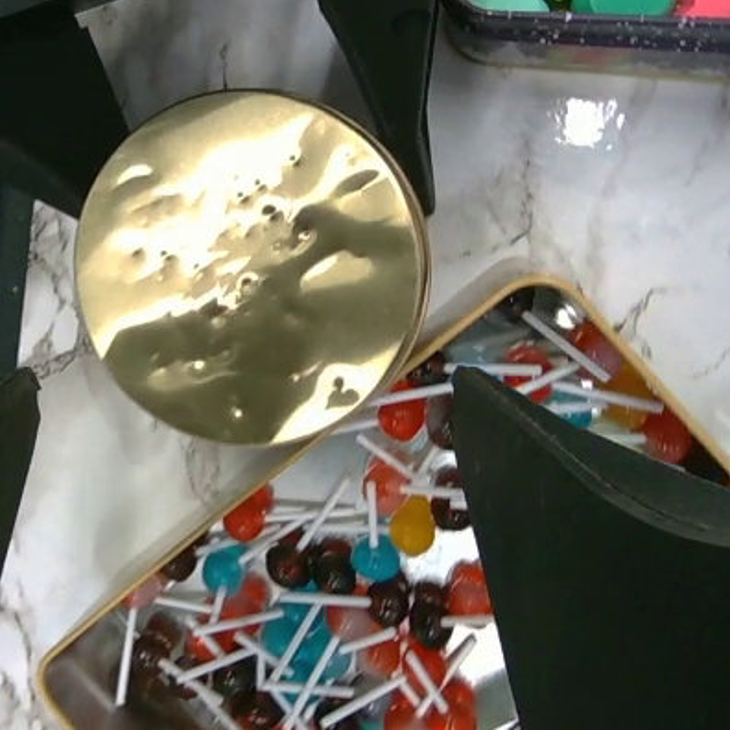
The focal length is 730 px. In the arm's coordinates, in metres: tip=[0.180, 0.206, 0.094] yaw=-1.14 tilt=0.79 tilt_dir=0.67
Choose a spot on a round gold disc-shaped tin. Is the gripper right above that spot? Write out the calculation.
Round gold disc-shaped tin: at (255, 260)
Where the gripper would land: (260, 370)
Offset right in the image ≈ 0.000 m
Offset up in the image ≈ 0.025 m
Image right, in the arm's axes = (cos(yaw), sin(yaw)) = (cos(-1.14), sin(-1.14)) = (0.418, -0.909)
Image up, in the arm's axes = (-sin(yaw), cos(yaw)) = (0.909, 0.418)
Move = offset right · image right + offset up · image up = 0.000 · (0.418, -0.909) + 0.025 · (0.909, 0.418) = (0.023, 0.010) m
New position = tip + move = (0.180, 0.206) + (0.023, 0.010) = (0.203, 0.216) m
Length of the move = √(0.023² + 0.010²) = 0.025 m
Lined up (within 0.02 m)? 0.025 ≥ 0.02, so no
